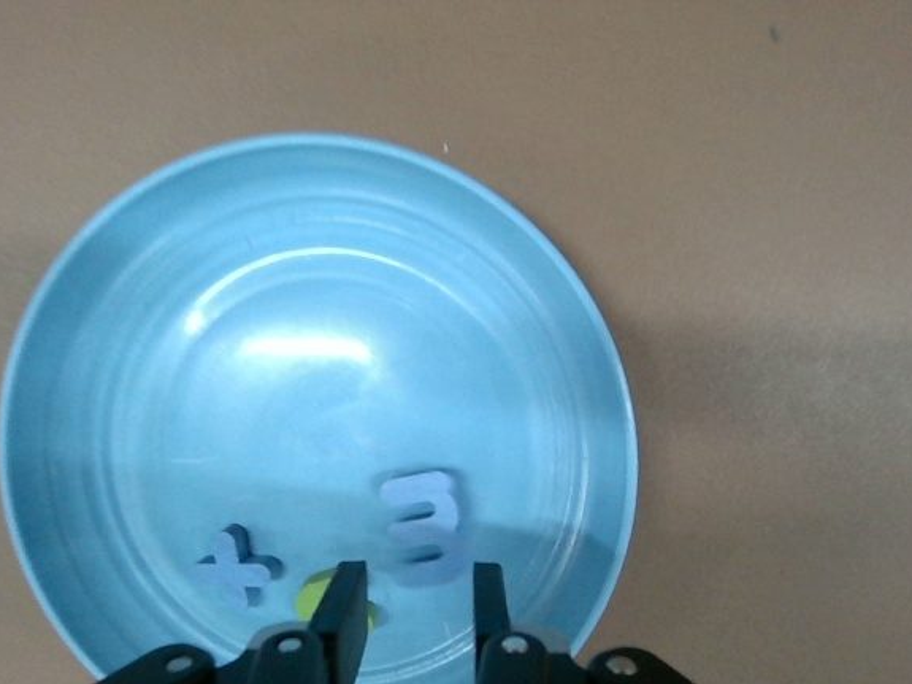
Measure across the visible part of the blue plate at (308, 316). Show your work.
Actual size ≈ 19.9 cm
Edge pixels: (17, 330), (629, 547)
Size in pixels = √((629 - 17)² + (547 - 330)²) = 649 px
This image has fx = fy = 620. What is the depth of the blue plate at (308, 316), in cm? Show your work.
Depth = focal length × actual size / size in pixels = 620 × 19.9 / 649 = 19.0 cm
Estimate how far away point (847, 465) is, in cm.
20.5
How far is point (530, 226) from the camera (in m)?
0.176
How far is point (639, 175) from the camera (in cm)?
20.0
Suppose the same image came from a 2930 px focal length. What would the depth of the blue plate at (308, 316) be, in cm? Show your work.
Depth = focal length × actual size / size in pixels = 2930 × 19.9 / 649 = 89.8 cm
